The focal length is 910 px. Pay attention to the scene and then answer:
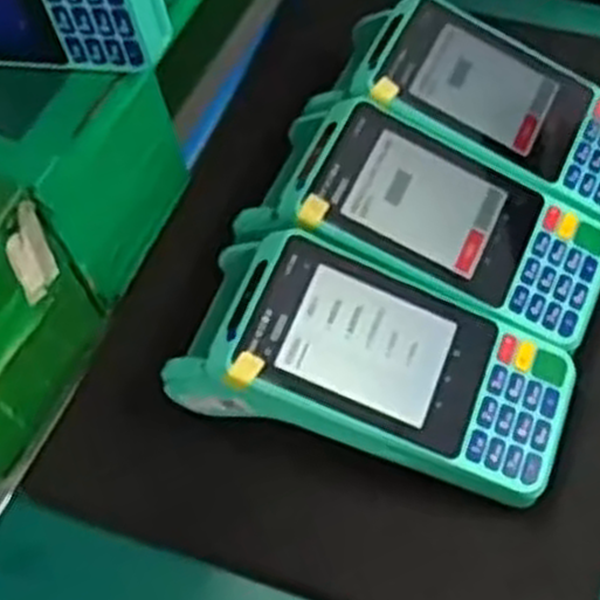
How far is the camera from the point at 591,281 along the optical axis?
41.2cm

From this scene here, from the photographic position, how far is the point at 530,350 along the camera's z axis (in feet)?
1.293

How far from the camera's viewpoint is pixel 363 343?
38.4cm

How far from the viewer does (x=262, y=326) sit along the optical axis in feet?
1.247

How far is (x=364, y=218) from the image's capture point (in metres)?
0.410

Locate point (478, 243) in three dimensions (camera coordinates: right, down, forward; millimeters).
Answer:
(82, -26, 413)

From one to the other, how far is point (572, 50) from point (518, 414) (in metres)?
0.239

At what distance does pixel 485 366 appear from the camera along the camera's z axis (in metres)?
0.387

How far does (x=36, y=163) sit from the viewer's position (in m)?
0.387

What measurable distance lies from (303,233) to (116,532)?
0.515ft

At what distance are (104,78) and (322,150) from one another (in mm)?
98

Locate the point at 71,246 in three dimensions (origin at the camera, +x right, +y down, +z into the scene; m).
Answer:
(-0.101, -0.023, 0.421)

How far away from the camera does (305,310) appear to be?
385 millimetres

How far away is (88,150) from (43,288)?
0.206 ft

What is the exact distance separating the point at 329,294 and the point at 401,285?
3.3 centimetres

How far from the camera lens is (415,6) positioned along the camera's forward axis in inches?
18.05

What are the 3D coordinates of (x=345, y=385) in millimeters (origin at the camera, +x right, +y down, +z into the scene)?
(19, 36, 375)

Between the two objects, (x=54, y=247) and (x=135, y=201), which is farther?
(x=135, y=201)

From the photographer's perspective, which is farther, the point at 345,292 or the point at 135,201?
the point at 135,201

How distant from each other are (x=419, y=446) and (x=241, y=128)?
0.254m
